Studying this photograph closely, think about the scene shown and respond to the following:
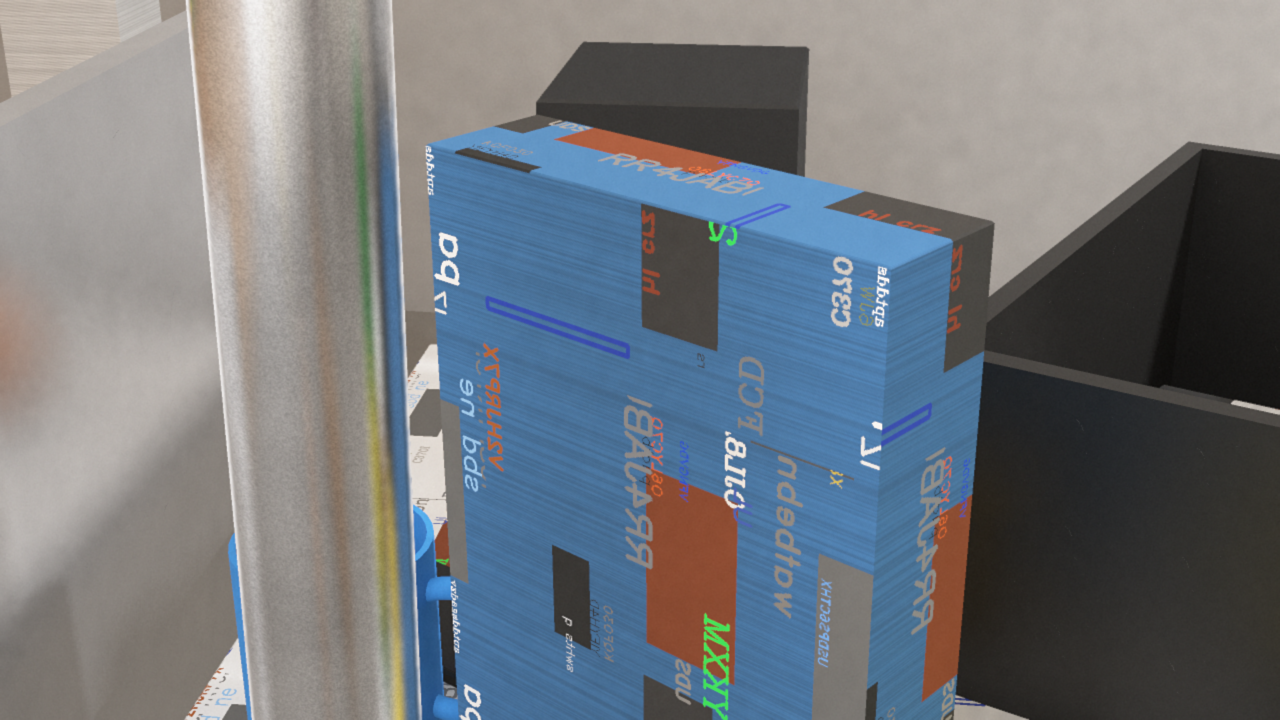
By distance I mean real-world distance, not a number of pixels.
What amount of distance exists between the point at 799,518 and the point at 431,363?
655 millimetres

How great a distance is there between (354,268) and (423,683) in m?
0.369

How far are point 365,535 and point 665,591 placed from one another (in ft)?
0.625

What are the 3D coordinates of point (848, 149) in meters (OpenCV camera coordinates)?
(0.396, -0.399, 3.106)

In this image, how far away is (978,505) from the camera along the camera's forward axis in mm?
726

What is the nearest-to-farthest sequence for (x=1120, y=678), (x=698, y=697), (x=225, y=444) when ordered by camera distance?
(x=698, y=697) < (x=1120, y=678) < (x=225, y=444)

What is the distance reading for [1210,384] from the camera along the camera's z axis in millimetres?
1055

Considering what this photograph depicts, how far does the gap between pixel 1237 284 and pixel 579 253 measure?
619 millimetres

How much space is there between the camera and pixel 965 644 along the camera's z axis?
2.476ft

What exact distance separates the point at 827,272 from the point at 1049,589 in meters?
0.302

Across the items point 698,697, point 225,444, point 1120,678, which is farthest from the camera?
point 225,444

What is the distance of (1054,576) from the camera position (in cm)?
71.7

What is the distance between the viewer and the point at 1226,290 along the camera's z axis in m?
1.029

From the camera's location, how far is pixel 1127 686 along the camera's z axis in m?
0.715

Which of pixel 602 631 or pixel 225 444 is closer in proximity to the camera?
pixel 602 631

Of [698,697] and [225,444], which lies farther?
[225,444]

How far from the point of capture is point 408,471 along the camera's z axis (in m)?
0.408

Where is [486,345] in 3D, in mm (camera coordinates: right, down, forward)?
(-56, -5, 594)

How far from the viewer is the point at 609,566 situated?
58.3 centimetres

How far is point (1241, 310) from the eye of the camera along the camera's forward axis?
1028mm

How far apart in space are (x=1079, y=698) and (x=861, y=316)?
33.2 centimetres

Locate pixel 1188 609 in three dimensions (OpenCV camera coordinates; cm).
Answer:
(23.0, 10.5, 68.7)

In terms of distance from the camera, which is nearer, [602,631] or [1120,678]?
[602,631]
